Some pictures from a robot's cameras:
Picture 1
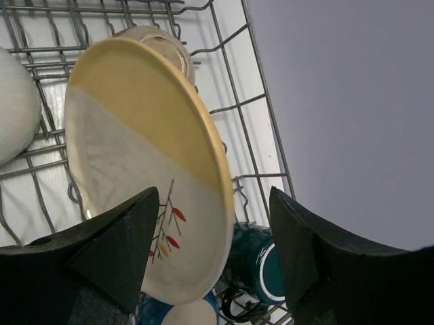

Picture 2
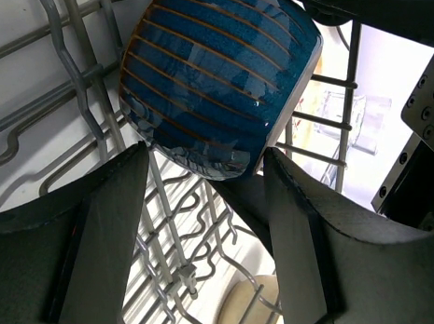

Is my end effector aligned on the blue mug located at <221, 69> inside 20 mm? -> nope
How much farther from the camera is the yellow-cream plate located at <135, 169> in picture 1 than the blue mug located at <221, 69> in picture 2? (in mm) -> 90
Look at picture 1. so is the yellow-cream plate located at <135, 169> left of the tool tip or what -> yep
